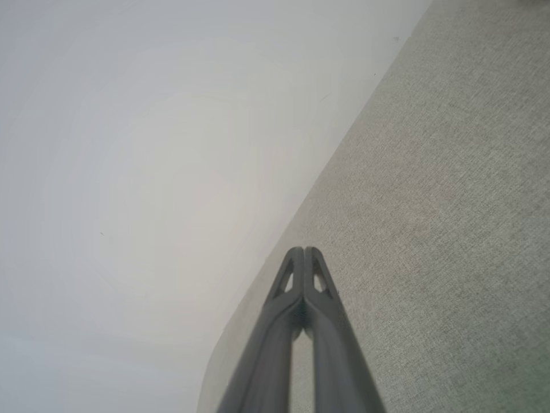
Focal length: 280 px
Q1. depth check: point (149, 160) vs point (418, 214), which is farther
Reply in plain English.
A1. Comparing point (418, 214) and point (149, 160), the more distant object is point (149, 160).

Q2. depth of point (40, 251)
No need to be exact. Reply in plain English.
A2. The camera is separated from point (40, 251) by 574 mm.

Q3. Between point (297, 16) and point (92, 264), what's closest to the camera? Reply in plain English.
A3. Weighing point (297, 16) against point (92, 264) for camera distance, the nearer is point (297, 16).

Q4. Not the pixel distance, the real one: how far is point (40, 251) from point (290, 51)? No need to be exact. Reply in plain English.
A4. The real-world distance between point (40, 251) and point (290, 51) is approximately 600 mm.

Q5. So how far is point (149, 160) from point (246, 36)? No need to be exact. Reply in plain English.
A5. The Euclidean distance from point (149, 160) to point (246, 36) measures 276 mm.

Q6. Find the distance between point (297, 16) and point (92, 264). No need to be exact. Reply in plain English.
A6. A string stretched from point (297, 16) to point (92, 264) would measure 633 mm.

